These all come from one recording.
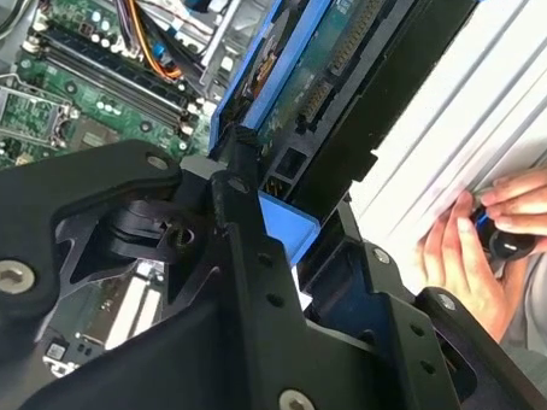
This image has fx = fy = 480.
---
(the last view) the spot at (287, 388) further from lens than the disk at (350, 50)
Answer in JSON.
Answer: {"answer": false}
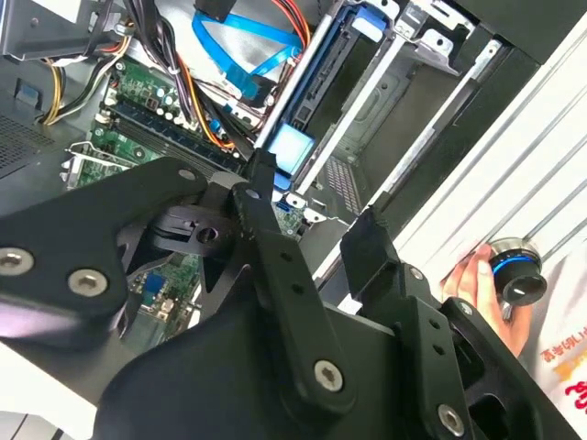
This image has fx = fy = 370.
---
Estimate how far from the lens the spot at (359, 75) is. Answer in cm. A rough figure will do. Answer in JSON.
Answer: {"answer_cm": 20}
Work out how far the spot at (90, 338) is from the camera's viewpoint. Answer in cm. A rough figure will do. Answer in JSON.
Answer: {"answer_cm": 6}
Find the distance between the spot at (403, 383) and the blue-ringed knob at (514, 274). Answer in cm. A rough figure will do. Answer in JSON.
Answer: {"answer_cm": 39}
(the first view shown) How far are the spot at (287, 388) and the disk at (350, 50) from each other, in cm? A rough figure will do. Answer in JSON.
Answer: {"answer_cm": 8}
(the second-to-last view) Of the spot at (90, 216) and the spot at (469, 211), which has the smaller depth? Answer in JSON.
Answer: {"answer": "spot at (90, 216)"}
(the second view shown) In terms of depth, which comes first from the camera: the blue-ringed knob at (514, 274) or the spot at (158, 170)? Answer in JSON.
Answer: {"answer": "spot at (158, 170)"}
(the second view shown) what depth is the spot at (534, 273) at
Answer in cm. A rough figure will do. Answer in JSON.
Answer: {"answer_cm": 39}
